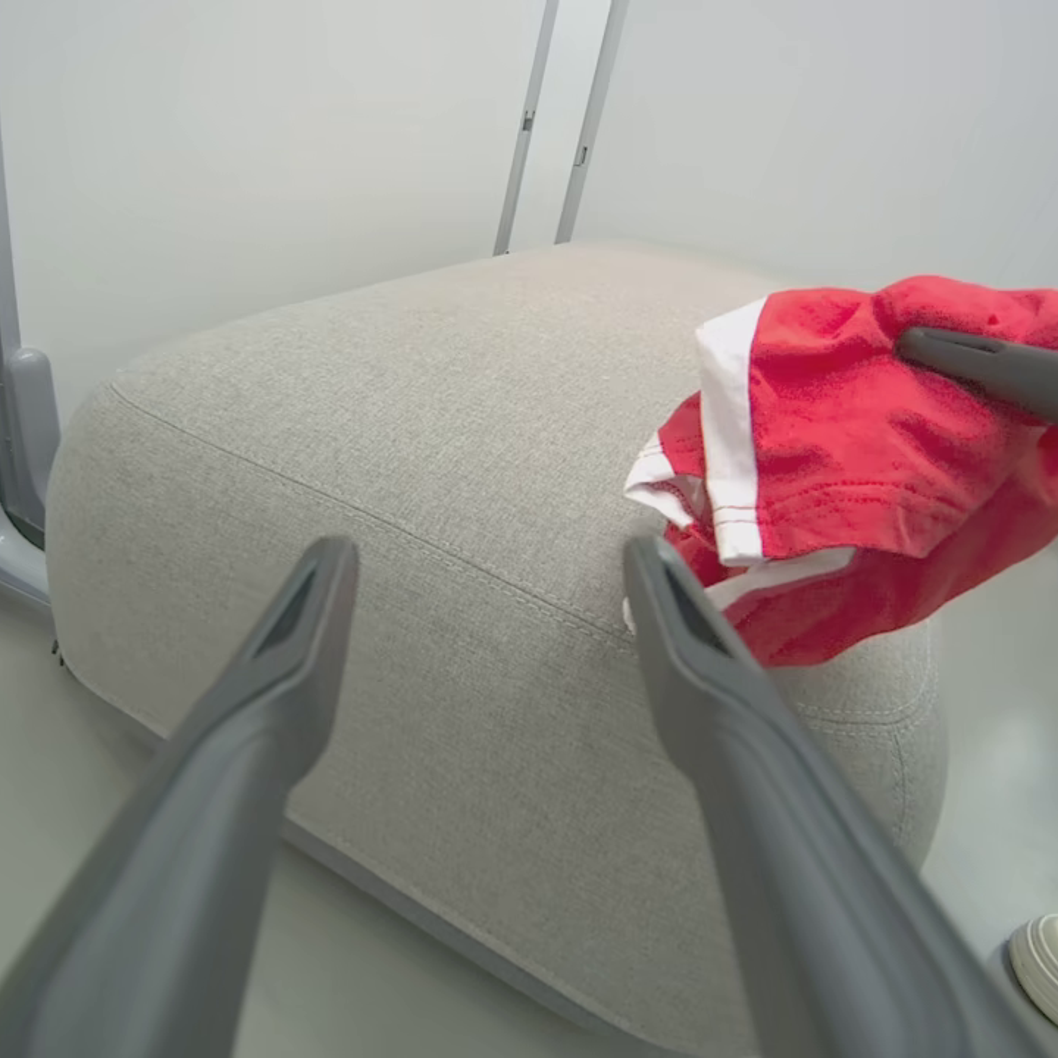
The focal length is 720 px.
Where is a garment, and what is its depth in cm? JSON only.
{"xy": [855, 441], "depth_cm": 20.1}
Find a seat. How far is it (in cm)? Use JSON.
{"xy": [397, 410], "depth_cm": 42.6}
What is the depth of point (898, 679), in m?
0.338
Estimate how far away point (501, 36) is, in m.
1.202
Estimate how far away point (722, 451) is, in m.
0.213
